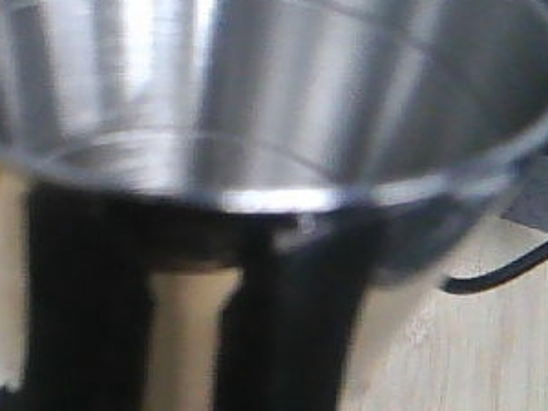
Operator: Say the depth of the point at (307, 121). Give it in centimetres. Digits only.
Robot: 11.0
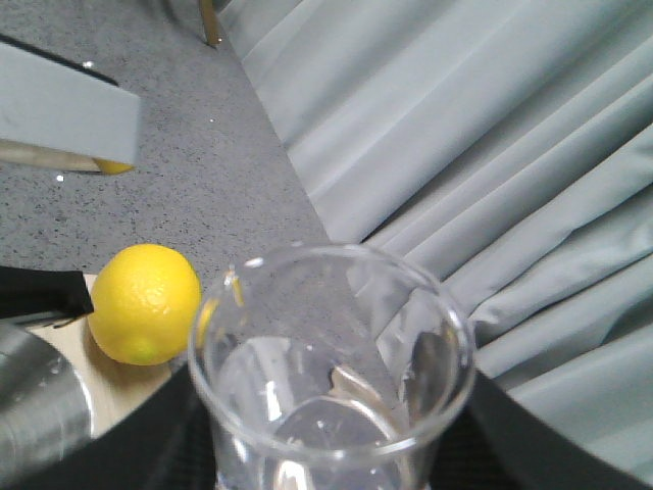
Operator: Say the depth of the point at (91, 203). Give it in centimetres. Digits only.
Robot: 40.5
